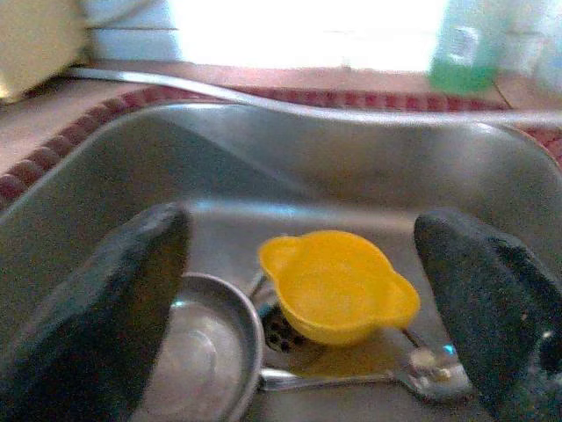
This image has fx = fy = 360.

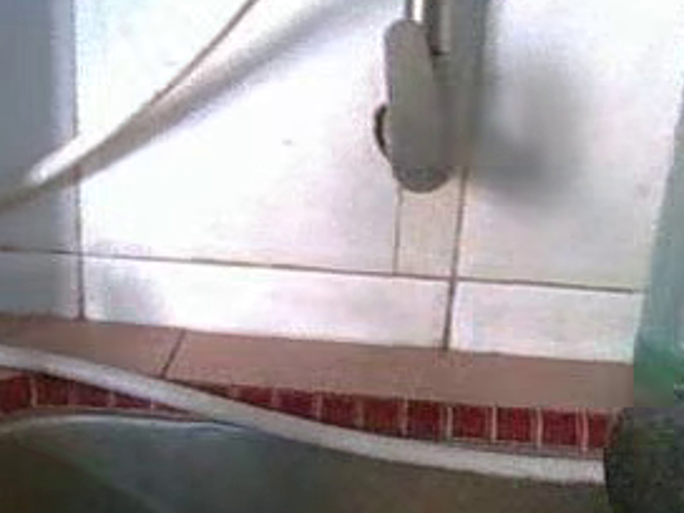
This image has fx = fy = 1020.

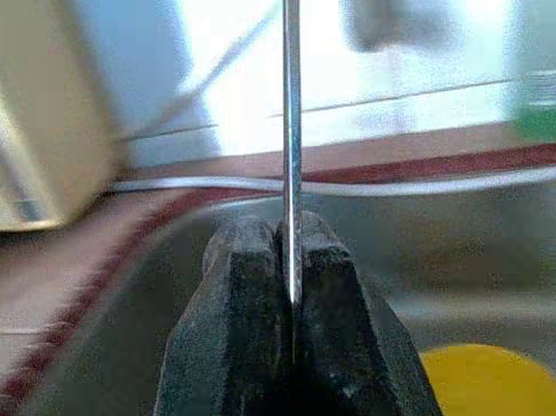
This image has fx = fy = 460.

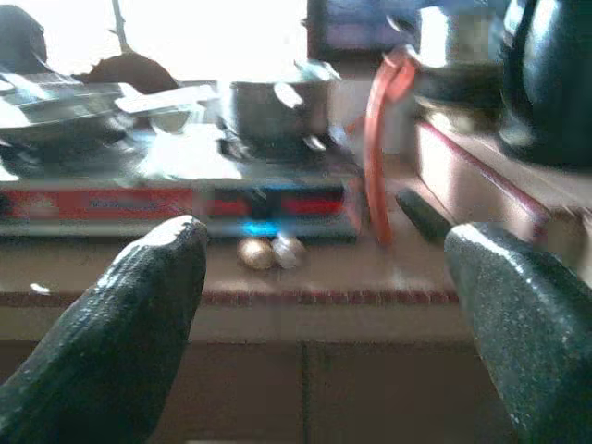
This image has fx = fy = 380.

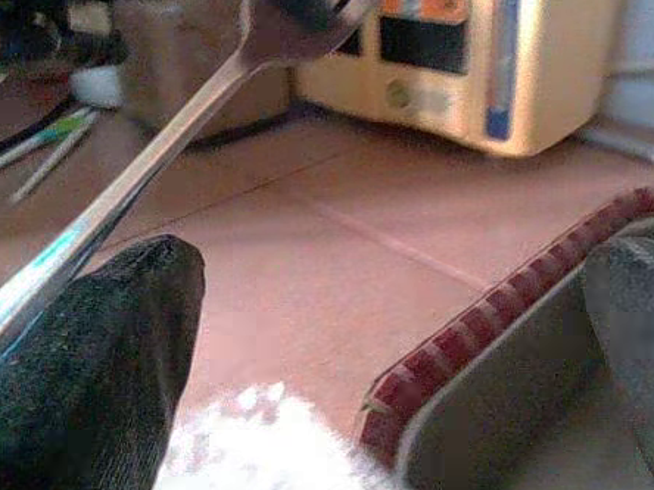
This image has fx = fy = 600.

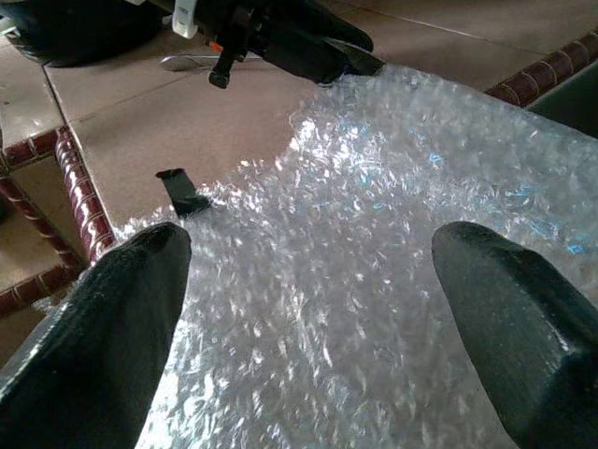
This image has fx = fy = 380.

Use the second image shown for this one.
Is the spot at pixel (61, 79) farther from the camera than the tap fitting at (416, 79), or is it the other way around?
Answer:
Farther: the spot at pixel (61, 79)
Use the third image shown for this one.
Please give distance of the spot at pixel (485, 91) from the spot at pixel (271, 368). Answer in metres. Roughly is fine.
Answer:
My estimate is 0.42 m.
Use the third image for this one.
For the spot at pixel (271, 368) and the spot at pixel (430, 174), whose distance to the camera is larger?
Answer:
Looks like the spot at pixel (430, 174).
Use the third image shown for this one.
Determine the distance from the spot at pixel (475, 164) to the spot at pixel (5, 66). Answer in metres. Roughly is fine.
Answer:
Looks like 0.37 m.
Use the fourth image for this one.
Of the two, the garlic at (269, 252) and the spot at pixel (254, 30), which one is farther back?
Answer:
Probably the spot at pixel (254, 30).
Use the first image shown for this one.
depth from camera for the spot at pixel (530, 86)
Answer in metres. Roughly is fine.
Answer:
0.33 m.
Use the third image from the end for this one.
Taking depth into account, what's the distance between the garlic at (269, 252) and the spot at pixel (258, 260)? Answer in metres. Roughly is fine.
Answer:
Straight line: 0.02 m.
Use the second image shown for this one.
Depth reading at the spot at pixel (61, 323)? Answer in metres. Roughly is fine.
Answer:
That's 0.51 m.
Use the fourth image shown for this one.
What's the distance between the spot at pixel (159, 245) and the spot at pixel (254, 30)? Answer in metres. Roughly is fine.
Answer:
About 1.01 m, straight-line.
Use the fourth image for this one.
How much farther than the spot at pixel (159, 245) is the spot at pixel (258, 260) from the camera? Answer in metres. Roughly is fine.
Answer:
The spot at pixel (258, 260) sits 0.39 m further back.
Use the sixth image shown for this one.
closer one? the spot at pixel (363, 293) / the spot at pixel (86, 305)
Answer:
The closer one is the spot at pixel (86, 305).
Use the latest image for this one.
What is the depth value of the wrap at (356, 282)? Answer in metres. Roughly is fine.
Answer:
Roughly 0.11 m from the viewpoint.
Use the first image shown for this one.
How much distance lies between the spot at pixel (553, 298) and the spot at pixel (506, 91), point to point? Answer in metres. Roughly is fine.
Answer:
Estimated: 0.33 m.
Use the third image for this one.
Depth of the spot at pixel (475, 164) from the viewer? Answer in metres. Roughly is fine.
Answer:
0.37 m from the camera.
